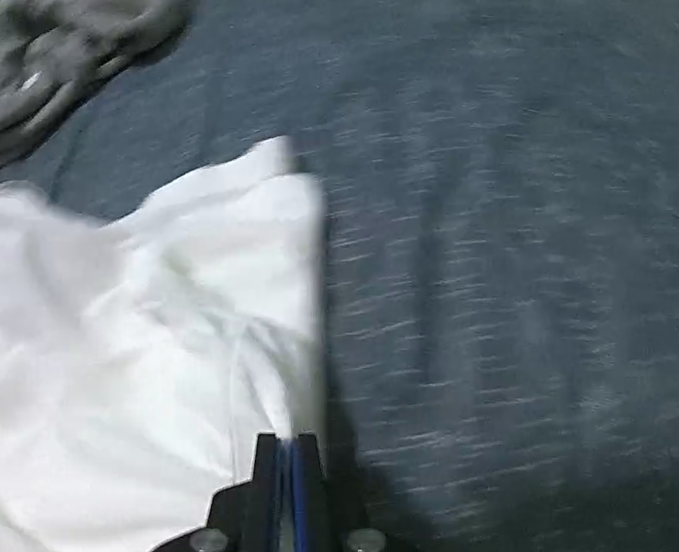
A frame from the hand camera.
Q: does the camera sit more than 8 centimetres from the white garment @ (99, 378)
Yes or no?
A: yes
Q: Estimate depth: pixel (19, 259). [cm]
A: 17 centimetres
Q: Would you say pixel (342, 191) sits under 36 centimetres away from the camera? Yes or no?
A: yes
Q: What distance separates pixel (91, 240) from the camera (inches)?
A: 7 inches
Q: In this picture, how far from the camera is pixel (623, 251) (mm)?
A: 179 millimetres
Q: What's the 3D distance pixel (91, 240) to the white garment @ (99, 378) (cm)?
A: 7 centimetres
